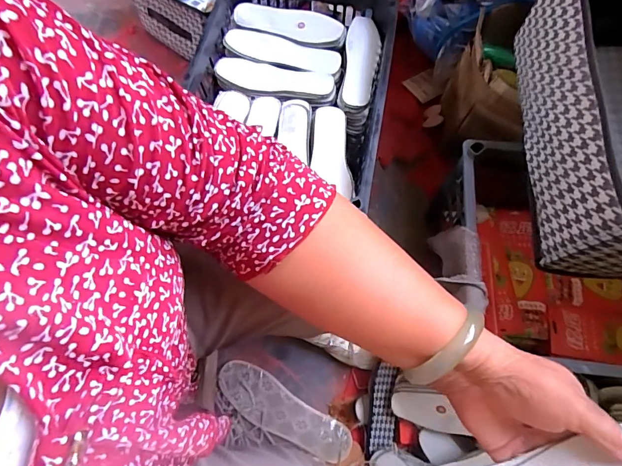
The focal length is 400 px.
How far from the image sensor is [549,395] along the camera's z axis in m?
0.26

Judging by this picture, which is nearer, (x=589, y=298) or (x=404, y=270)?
(x=404, y=270)

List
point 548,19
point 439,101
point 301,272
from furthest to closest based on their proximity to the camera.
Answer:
point 439,101 → point 548,19 → point 301,272

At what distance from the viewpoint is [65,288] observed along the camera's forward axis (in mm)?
197

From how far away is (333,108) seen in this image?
0.73 meters

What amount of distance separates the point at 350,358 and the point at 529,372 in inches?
19.41

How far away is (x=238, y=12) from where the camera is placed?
801 millimetres

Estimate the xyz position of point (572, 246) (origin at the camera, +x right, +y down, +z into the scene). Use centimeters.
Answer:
(32.2, 1.7, 48.6)

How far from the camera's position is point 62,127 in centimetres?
18.5

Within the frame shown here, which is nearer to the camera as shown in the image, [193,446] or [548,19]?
[193,446]

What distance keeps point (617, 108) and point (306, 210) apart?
0.62 meters

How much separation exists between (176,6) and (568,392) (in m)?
1.04

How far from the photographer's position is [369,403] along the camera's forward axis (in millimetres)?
723

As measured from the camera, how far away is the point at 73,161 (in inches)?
7.82

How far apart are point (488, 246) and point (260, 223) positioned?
59.3 centimetres

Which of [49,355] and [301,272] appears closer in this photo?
[49,355]

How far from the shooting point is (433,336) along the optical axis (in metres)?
0.28

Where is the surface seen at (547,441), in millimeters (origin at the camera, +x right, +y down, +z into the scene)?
(169, 148, 287)

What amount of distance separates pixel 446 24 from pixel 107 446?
3.041 feet

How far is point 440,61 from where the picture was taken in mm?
832

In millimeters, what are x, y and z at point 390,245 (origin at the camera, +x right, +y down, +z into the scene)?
(61, 9, 305)

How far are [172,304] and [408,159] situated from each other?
0.74m

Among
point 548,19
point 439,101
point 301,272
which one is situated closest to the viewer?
point 301,272
